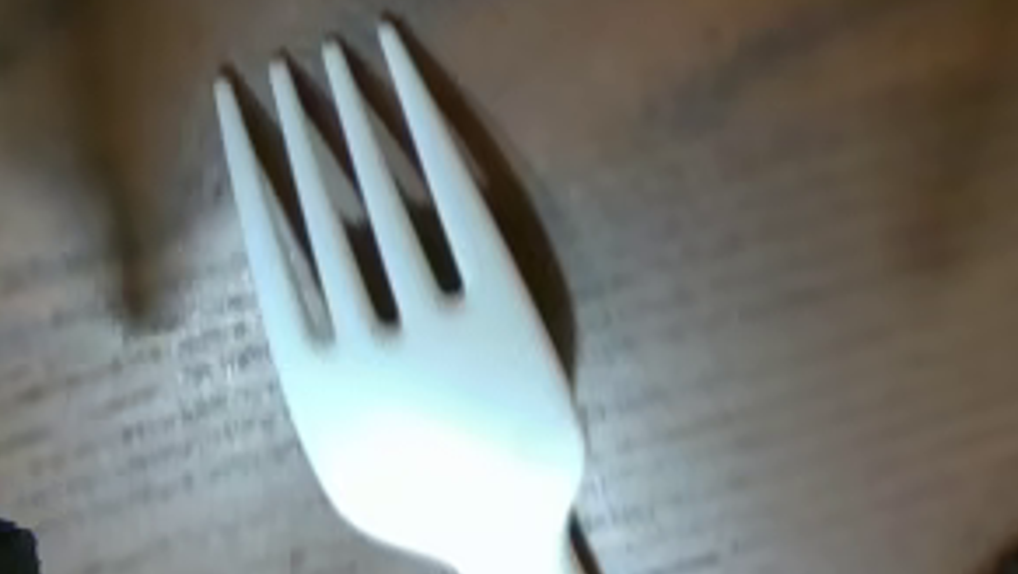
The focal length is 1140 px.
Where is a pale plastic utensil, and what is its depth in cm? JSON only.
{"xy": [432, 407], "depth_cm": 10.4}
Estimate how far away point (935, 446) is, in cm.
11.9
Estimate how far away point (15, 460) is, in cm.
11.9
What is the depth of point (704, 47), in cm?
9.9
